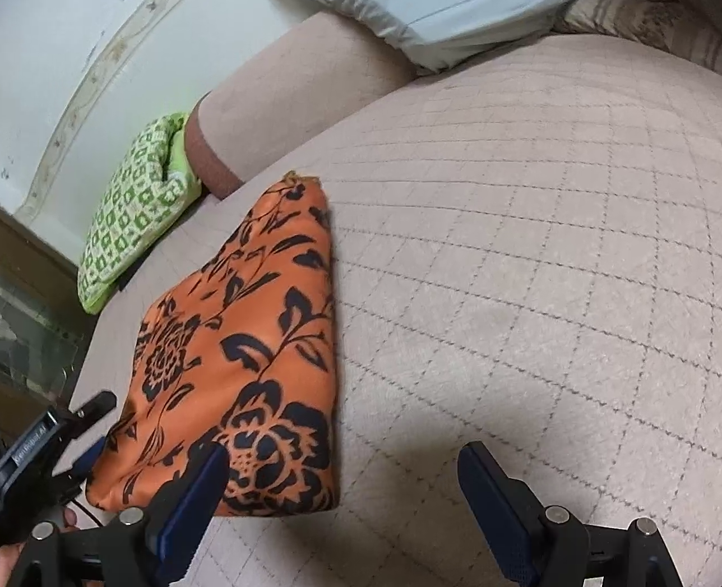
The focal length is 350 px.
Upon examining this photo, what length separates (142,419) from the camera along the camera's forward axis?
0.659 feet

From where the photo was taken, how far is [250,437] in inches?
5.66

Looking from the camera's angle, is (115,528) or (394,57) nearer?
(115,528)

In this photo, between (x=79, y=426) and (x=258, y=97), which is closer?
(x=79, y=426)

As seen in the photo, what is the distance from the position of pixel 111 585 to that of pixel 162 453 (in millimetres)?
160

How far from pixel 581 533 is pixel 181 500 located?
0.325ft

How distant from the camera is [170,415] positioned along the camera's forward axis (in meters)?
0.185

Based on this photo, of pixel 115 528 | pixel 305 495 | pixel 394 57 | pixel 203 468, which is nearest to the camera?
pixel 115 528

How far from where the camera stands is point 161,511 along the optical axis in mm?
61

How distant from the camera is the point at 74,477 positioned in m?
0.188

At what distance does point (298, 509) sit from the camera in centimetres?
13.1

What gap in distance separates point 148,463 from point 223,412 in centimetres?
7.3

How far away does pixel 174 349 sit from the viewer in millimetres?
240

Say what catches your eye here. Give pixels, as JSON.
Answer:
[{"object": "garment", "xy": [250, 357]}]

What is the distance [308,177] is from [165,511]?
306mm

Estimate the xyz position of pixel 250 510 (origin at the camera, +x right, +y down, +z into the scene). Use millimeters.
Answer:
(-51, 99, 130)

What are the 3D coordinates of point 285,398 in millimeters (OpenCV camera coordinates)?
(-36, 50, 156)

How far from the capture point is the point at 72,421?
163 mm
